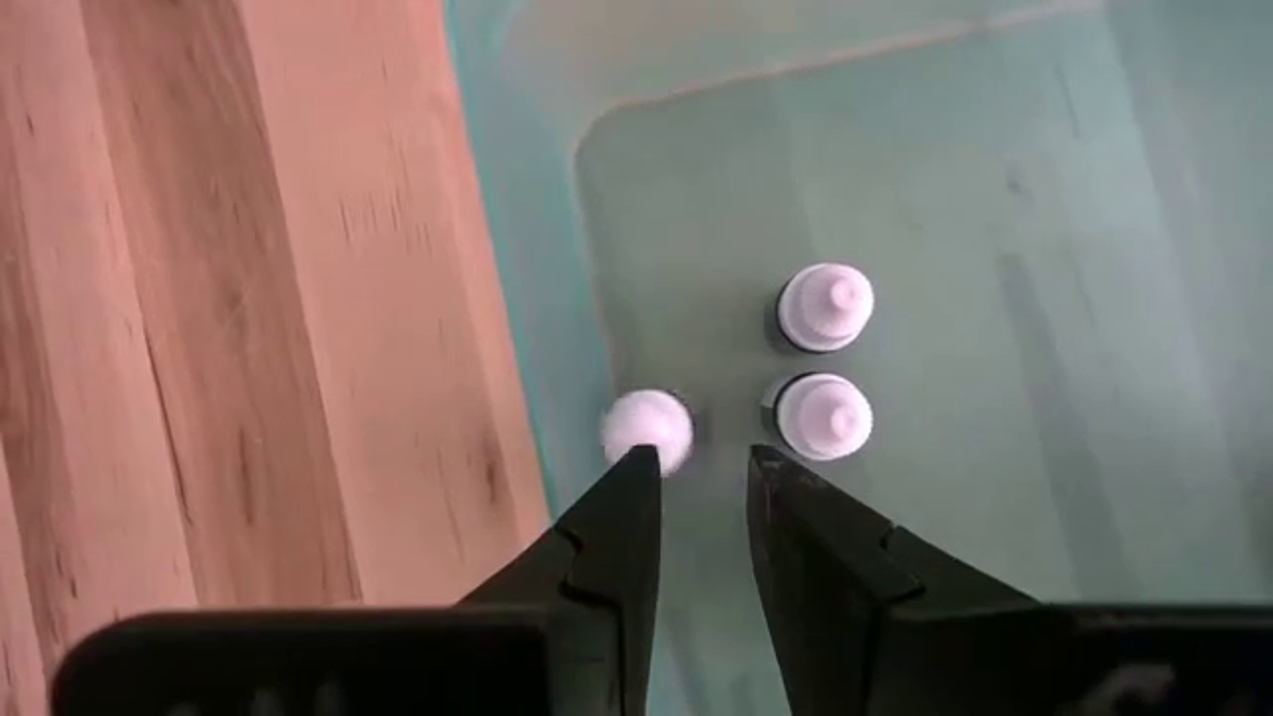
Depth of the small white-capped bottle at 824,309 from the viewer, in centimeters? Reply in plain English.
In this image, the depth of the small white-capped bottle at 824,309 is roughly 13.0 centimetres.
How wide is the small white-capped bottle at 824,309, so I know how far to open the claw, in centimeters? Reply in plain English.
The small white-capped bottle at 824,309 is approximately 2.1 centimetres in width.
